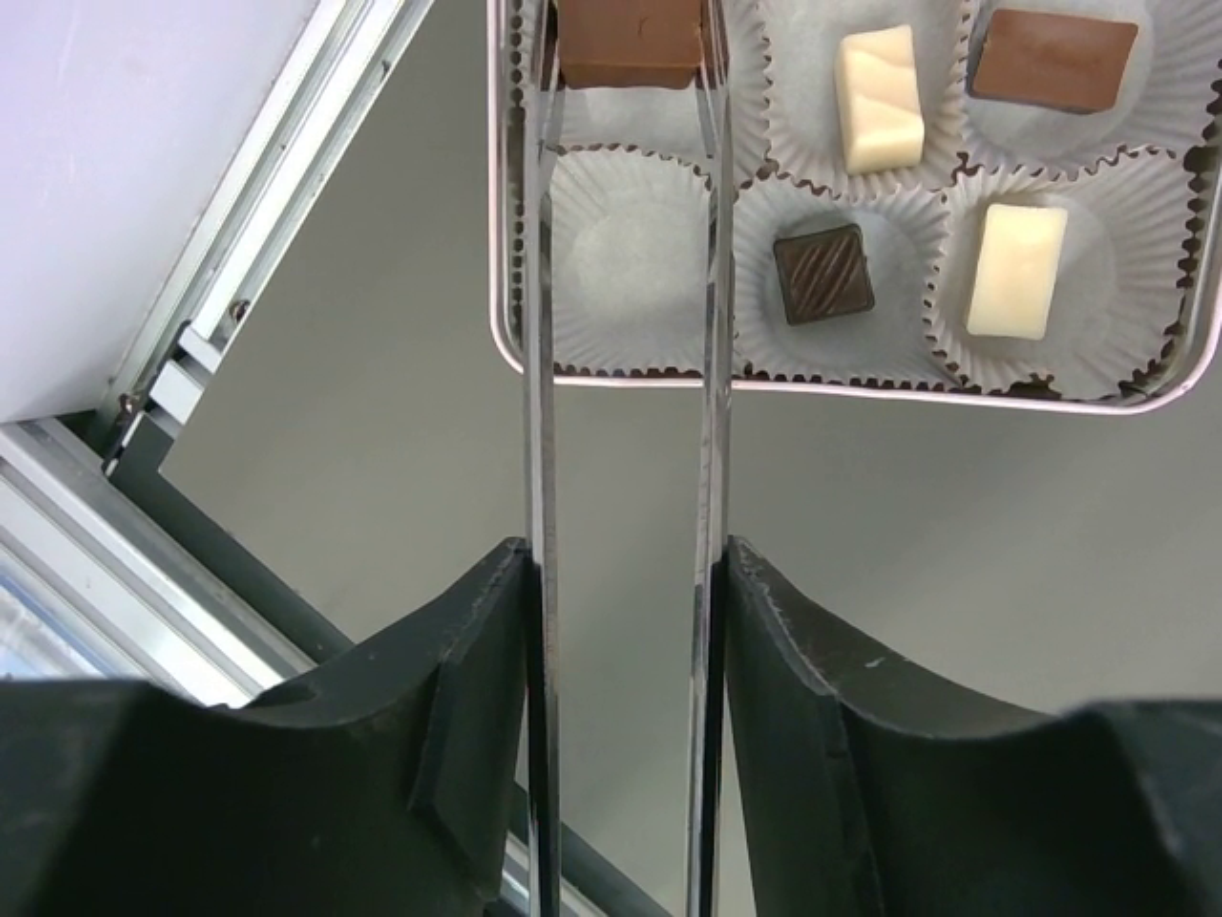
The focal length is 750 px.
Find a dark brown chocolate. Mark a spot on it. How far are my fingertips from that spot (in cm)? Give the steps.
Where the fingertips would meet: at (625, 556), depth ≈ 14.9 cm
Dark brown chocolate: at (1041, 58), depth ≈ 19.5 cm
Ahead = object depth − fingertip depth = 19.5 − 14.9 = 4.6 cm
Right of the fingertips ≈ 11.0 cm
Down from the fingertips ≈ -12.5 cm
Total distance = √(ahead² + right² + down²) = √(4.6² + 11.0² + (-12.5)²) = 17.3 cm
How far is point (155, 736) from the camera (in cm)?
3.8
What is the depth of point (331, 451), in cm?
29.5
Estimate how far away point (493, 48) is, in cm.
20.4
